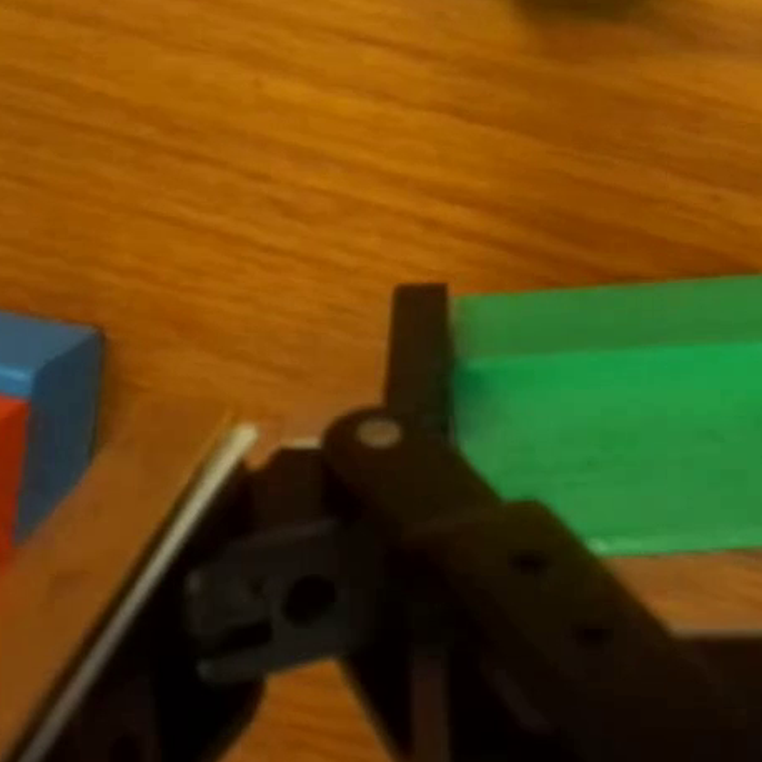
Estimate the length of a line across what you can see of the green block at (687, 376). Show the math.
Physical span ≈ 3.8 cm
Endpoints: (682, 282), (697, 549)
Span in pixels = √((697 - 682)² + (549 - 282)²) = 267 px
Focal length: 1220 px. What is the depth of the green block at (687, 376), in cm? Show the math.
Distance = focal length × physical span / span in pixels = 1220 × 3.8 / 267 = 17.4 cm
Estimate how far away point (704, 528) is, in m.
0.16
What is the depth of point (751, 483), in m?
0.16
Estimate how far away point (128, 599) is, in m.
0.10
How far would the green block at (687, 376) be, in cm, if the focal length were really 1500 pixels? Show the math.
Distance = focal length × physical span / span in pixels = 1500 × 3.8 / 267 = 21.3 cm
